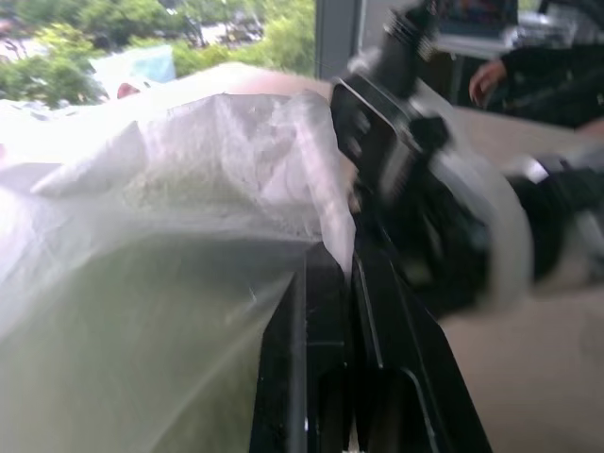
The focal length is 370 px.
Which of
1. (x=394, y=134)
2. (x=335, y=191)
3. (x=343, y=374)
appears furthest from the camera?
(x=394, y=134)

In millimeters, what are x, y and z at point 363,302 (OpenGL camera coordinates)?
(11, -13, -67)

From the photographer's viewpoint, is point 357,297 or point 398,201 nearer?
point 357,297

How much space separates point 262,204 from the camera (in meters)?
0.114

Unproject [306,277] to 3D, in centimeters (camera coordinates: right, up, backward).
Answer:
(0.1, -1.0, -7.4)

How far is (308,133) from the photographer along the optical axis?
10.4cm

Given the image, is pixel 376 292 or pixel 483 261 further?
pixel 483 261

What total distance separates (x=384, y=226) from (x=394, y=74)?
5.2 centimetres

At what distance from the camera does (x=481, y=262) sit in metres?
0.114

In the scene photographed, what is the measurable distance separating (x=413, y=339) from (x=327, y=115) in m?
0.072

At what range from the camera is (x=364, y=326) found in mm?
64

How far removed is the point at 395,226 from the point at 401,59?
2.21 inches

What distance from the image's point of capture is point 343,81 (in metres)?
0.133

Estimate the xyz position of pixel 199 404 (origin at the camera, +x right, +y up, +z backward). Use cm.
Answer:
(-2.4, -4.1, -8.7)

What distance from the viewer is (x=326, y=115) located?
0.110 metres

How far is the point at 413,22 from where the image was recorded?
0.394 feet

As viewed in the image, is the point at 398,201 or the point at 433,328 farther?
the point at 398,201

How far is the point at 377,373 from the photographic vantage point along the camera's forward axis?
2.34 inches

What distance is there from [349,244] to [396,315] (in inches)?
0.73

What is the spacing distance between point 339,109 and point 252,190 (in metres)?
0.046

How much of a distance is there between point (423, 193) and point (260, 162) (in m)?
0.053

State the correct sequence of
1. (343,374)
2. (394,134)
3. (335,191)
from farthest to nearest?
1. (394,134)
2. (335,191)
3. (343,374)

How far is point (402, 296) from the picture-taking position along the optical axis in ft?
0.220
